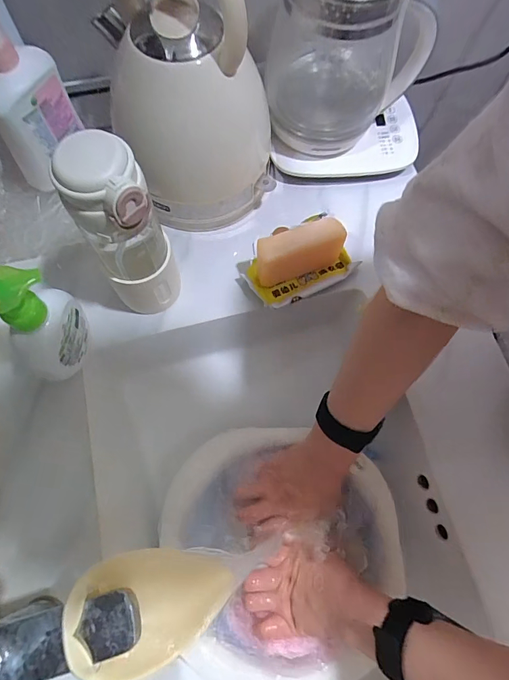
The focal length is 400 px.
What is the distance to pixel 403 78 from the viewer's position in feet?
1.677

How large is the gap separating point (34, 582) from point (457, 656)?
0.378 meters

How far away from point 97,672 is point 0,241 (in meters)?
0.466

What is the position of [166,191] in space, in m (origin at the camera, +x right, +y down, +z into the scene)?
(-0.103, -0.173, 0.475)

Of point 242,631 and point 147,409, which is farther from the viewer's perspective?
point 147,409

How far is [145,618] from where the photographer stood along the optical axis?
300 mm

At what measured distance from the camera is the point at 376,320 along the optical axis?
341mm

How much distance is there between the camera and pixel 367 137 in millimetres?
564

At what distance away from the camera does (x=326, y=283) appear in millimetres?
493

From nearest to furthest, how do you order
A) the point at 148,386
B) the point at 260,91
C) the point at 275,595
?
1. the point at 275,595
2. the point at 260,91
3. the point at 148,386

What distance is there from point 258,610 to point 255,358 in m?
0.295

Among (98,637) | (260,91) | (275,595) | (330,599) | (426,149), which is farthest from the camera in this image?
(426,149)

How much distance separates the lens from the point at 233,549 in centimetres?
42.8

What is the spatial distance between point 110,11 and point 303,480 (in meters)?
0.535

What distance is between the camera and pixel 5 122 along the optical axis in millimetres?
436

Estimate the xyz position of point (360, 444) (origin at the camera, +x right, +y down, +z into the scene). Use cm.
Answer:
(10.6, 10.5, 39.3)

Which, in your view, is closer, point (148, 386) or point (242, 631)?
point (242, 631)

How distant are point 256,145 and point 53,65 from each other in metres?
0.236

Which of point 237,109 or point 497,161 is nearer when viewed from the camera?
point 497,161

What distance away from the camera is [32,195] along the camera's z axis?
52.4 cm

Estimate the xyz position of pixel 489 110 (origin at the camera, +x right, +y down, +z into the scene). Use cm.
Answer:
(14.2, -13.8, 24.6)

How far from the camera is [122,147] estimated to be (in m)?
0.316

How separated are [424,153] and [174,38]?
2.077 feet
